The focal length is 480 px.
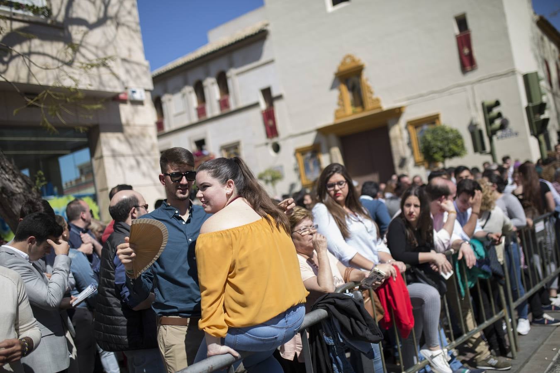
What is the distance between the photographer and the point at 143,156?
10289 millimetres

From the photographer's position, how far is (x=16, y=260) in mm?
3379

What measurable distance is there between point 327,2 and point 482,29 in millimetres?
7874

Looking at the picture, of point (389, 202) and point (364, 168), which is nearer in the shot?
point (389, 202)

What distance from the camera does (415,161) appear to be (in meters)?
21.8

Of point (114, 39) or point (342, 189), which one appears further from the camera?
point (114, 39)

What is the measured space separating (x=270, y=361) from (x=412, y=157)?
2010cm

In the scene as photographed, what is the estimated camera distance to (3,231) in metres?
8.29

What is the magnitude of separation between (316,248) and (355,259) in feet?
2.99

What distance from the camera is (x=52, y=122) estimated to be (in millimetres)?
9078

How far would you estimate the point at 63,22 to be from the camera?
8922 millimetres

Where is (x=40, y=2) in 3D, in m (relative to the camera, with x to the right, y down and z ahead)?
(-4.28, -3.29, 8.66)

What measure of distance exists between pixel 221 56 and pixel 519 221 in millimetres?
23575

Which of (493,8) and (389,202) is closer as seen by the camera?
(389,202)

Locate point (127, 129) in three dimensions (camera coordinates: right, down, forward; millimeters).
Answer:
(-3186, -1189, 10102)

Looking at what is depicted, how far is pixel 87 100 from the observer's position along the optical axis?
9.39 meters

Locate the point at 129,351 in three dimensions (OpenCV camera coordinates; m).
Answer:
(-1.11, 1.22, 3.56)

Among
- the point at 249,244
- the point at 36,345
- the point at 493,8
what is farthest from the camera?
the point at 493,8

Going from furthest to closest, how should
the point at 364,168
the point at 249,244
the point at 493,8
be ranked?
the point at 364,168 → the point at 493,8 → the point at 249,244

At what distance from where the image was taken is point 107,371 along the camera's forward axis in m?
5.05

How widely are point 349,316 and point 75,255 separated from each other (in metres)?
2.98

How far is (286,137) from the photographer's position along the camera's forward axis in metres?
25.8

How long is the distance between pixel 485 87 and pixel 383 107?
14.8ft
